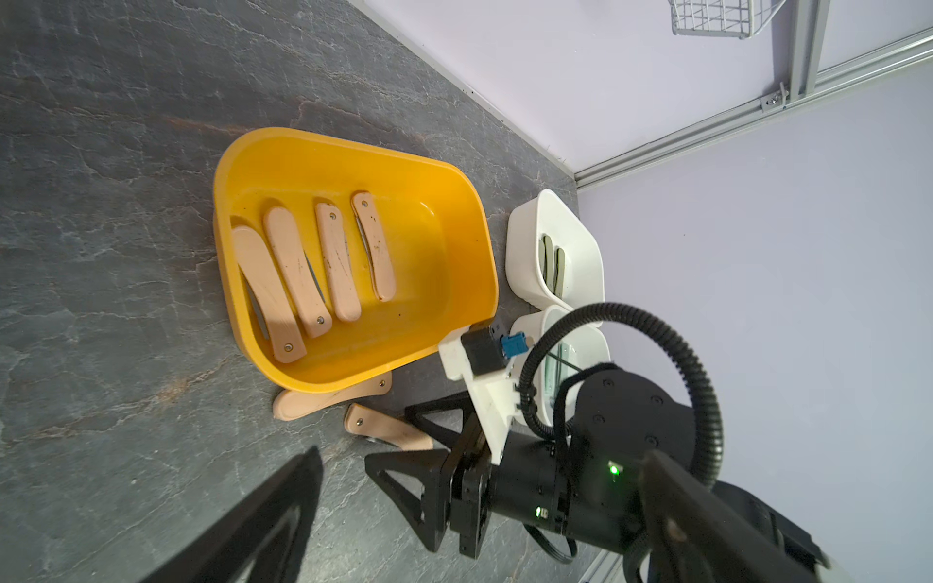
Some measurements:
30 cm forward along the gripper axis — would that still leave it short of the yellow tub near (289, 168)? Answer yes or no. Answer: No
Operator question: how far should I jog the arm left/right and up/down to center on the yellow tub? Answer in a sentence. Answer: To aim the arm at the yellow tub, jog it 13.7 cm left and 5.1 cm up.
